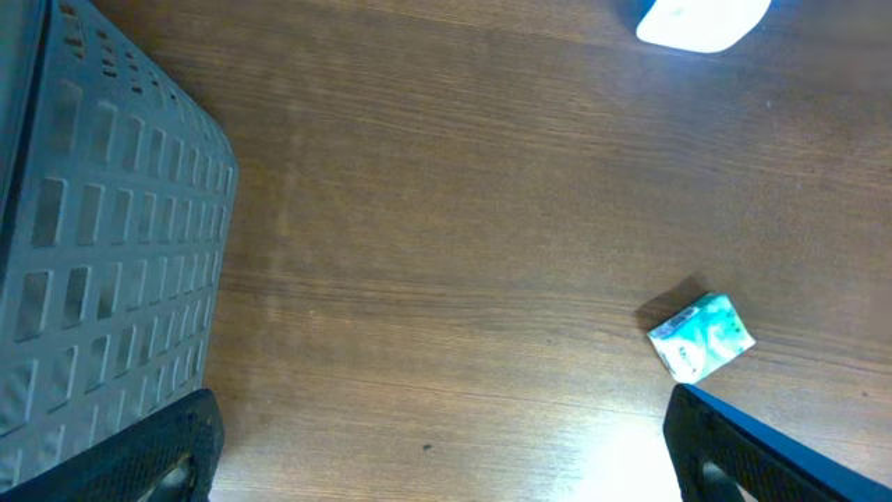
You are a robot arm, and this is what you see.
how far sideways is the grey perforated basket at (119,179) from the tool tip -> 157 millimetres left
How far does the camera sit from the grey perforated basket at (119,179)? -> 214 millimetres
